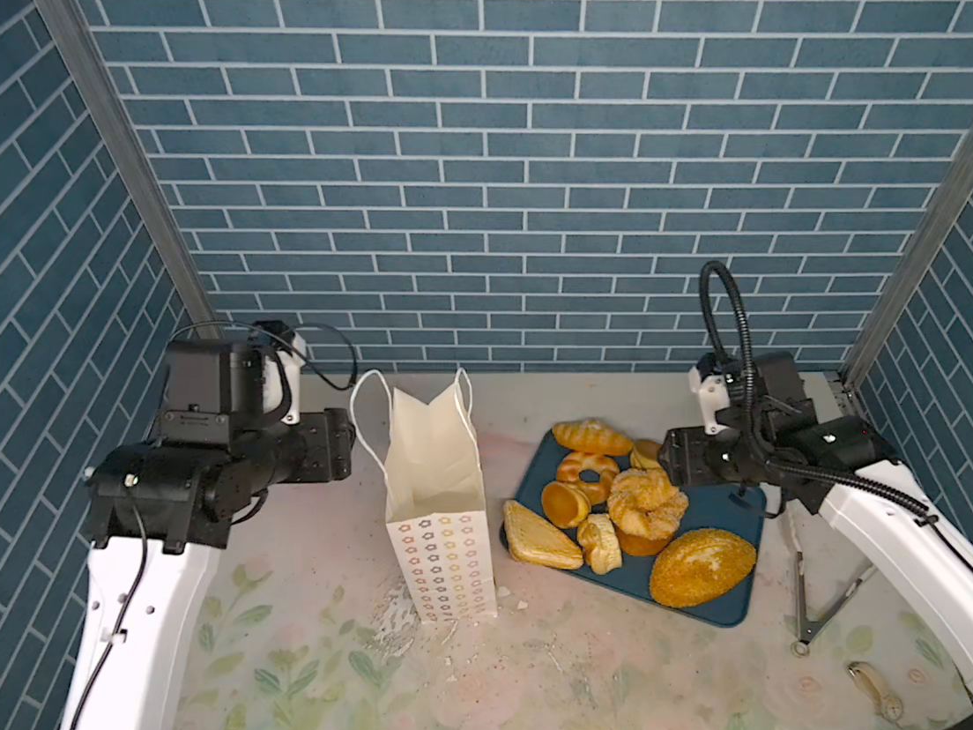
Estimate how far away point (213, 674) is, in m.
0.89
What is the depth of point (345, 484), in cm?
60.8
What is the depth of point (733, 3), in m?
0.80
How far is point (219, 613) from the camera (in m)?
0.94
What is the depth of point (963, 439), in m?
0.97
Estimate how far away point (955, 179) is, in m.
0.96
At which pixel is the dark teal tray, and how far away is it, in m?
(743, 517), 1.033 m
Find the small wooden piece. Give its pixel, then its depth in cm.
(887, 705), 83.4 cm
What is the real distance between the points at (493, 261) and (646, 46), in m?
0.39
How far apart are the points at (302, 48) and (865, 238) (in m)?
0.90
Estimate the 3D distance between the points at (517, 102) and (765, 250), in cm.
48.1
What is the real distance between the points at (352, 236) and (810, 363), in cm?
88.5
